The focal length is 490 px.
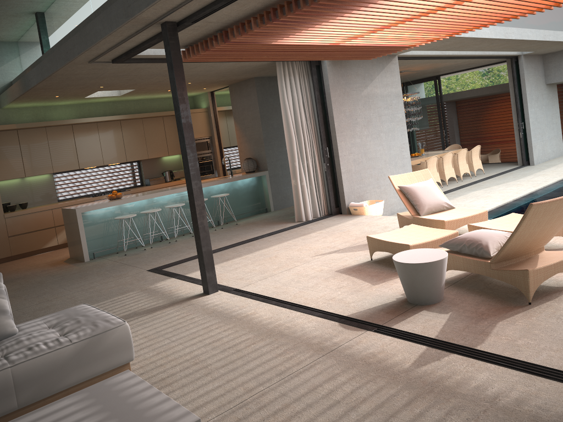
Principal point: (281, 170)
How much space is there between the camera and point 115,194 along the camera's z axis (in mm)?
8749

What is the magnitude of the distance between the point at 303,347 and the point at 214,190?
656 cm

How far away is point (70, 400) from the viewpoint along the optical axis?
2.81 m

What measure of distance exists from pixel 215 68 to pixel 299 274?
4487 mm

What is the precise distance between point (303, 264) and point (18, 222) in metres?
6.23

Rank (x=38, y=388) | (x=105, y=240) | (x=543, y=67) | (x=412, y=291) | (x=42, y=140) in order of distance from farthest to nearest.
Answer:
(x=543, y=67), (x=42, y=140), (x=105, y=240), (x=412, y=291), (x=38, y=388)

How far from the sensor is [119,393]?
280 centimetres

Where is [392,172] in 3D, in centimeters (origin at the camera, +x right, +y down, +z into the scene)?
(229, 5, 999)

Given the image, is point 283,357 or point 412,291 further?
point 412,291

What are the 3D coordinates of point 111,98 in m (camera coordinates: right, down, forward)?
(-3.71, -1.56, 10.60)

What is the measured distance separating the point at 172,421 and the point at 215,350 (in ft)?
4.57

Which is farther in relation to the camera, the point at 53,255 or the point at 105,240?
the point at 53,255

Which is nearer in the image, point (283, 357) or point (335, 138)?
point (283, 357)

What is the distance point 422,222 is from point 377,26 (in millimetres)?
2602

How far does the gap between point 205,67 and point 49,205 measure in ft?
14.2

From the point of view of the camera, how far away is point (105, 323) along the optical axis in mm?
3588

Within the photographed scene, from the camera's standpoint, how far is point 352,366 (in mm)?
3237

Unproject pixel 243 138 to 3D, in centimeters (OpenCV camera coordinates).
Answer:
(-88, -72, 1116)

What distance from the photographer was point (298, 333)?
3.90m

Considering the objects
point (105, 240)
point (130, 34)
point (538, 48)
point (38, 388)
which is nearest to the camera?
point (38, 388)

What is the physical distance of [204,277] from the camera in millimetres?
5296

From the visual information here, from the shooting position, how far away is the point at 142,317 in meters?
4.84

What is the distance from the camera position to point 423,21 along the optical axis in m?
6.14
